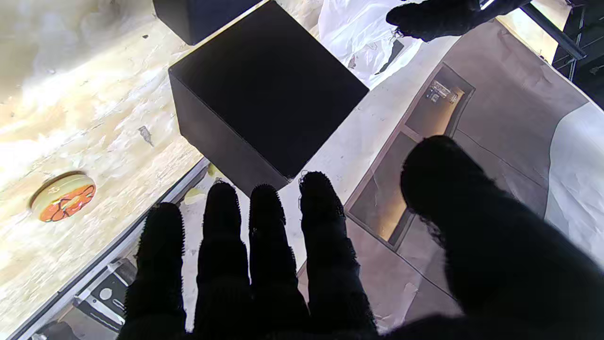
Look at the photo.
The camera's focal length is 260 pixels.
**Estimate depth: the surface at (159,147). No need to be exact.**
It's roughly 0.33 m from the lens.

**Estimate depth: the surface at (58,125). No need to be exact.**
It's roughly 0.17 m from the lens.

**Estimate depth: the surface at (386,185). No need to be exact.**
It's roughly 0.66 m from the lens.

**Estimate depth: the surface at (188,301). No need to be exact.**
It's roughly 0.50 m from the lens.

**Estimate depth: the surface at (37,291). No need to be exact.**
It's roughly 0.35 m from the lens.

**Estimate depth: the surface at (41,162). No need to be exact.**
It's roughly 0.18 m from the lens.

